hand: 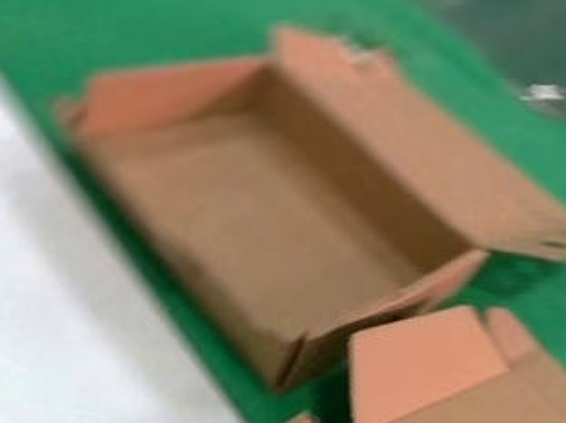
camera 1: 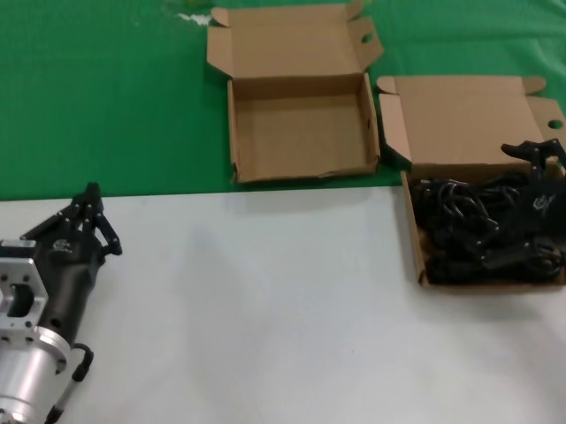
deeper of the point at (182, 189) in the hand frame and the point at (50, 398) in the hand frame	The point at (182, 189) in the hand frame.
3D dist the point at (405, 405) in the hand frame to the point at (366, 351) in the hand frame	0.037 metres.
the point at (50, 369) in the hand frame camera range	0.375 metres.
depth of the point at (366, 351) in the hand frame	0.381 metres.
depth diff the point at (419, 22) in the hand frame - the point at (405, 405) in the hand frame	0.524 metres.
